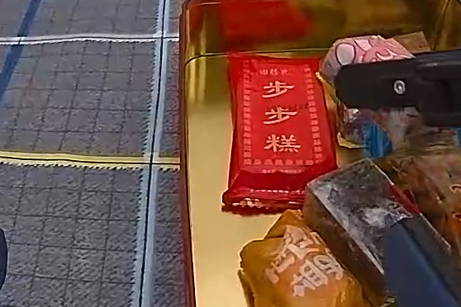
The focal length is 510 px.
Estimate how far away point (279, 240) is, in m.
0.188
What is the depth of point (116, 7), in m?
0.378
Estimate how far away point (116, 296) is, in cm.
21.0
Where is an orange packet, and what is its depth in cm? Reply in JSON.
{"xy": [302, 291], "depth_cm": 17.2}
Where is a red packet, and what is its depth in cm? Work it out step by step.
Pixel: (283, 146)
Edges: (233, 132), (332, 136)
Size in the image = √((332 - 233)² + (136 - 132)²) = 99 px
Real size ≈ 5.2 cm
Distance = focal length · real size / size in the image = 510 · 5.2 / 99 = 26.8 cm
